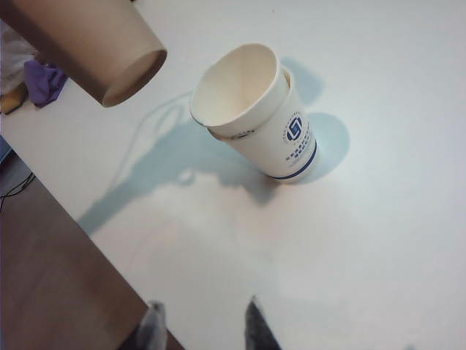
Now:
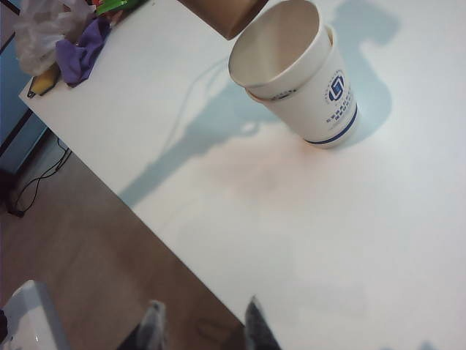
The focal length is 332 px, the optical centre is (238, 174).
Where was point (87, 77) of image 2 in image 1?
[55, 99]
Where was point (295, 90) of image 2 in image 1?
[253, 130]
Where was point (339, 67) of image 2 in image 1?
[296, 109]
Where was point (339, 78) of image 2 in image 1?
[296, 119]
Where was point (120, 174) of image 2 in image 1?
[83, 201]
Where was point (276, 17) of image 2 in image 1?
[237, 57]
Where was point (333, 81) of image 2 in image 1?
[291, 122]
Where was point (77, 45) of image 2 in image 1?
[47, 66]
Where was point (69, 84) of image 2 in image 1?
[36, 104]
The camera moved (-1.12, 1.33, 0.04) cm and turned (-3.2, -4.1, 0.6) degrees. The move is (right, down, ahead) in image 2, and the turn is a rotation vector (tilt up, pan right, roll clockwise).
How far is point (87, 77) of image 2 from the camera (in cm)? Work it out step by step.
In image 1: (55, 99)
Lens distortion: small
Corrected for the turn = (55, 99) rotated by (3.2, 4.1, -0.6) degrees = (82, 84)
Disparity in y = 84 - 77 = 7 px, too small to triangulate
Depth by eye ≈ 75.7 cm
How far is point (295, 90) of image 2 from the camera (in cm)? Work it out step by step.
In image 1: (253, 130)
Lens distortion: small
Corrected for the turn = (253, 130) rotated by (3.2, 4.1, -0.6) degrees = (277, 110)
Disparity in y = 110 - 90 = 20 px
Pixels from centre = 110 - 174 = -64 px
Depth = (focal length × move down - pixels from centre × move ahead) / disparity = (332 × 1.33 - (-64) × 0.04) / 20 = (441.56 - (-2.56)) / 20 = 444.12 / 20 = 22.2 cm
